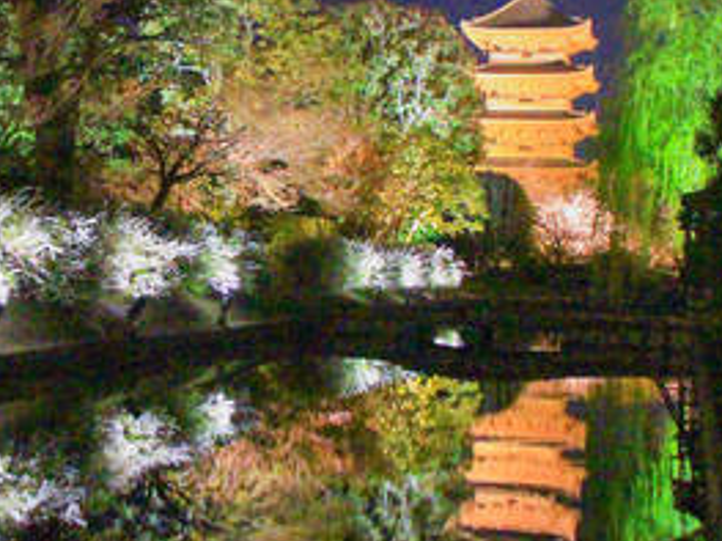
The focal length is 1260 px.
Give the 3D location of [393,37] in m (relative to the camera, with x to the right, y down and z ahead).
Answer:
(1.18, -8.48, 45.34)

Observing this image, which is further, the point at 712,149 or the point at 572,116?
the point at 572,116

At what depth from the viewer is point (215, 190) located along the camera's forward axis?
3065cm

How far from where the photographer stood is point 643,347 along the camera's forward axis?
3106 cm

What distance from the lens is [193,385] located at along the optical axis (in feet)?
60.9

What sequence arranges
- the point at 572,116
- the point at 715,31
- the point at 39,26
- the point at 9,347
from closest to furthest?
the point at 9,347
the point at 39,26
the point at 715,31
the point at 572,116

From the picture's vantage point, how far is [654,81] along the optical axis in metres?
37.4

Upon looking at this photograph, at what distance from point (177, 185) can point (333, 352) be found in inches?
222

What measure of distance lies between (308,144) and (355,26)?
14.2m

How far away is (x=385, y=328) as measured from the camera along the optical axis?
3159 centimetres

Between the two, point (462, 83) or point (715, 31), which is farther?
point (462, 83)

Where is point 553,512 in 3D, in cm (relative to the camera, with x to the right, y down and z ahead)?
(146, 185, 1000)

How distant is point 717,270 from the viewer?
41.8ft

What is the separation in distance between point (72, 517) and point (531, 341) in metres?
26.9

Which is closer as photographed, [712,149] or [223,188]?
[712,149]

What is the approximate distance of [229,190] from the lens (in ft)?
101

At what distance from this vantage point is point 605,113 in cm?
4083

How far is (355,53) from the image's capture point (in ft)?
144

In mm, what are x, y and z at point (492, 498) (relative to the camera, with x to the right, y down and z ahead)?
(1053, 1837, 10476)

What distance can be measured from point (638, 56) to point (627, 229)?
5.44 meters

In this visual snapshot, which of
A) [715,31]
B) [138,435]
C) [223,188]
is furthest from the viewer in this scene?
[715,31]

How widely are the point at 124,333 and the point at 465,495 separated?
36.3ft

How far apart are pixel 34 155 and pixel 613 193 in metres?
20.7
